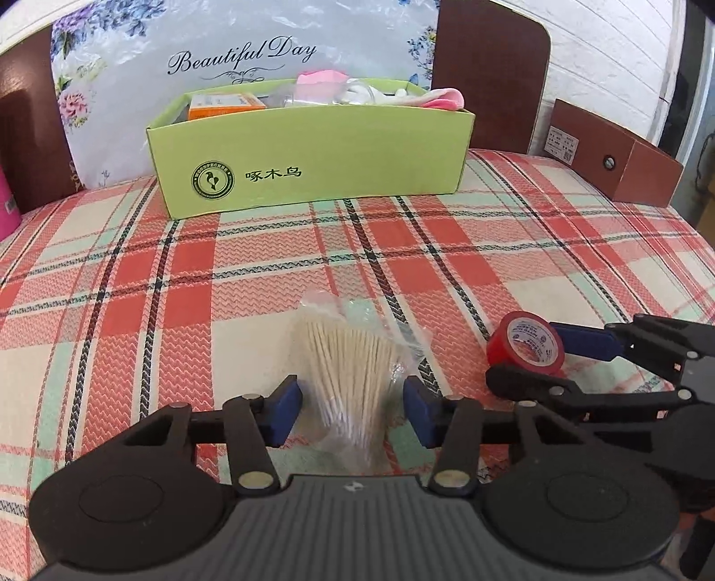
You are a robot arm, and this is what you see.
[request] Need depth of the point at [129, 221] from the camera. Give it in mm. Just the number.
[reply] 255
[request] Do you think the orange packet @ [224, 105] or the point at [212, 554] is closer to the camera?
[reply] point at [212, 554]
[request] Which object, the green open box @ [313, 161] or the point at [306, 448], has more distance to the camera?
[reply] green open box @ [313, 161]
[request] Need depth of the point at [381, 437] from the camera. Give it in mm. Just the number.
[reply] 136
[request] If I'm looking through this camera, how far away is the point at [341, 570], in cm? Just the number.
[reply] 3.8
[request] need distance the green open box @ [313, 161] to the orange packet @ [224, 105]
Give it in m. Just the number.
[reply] 0.092
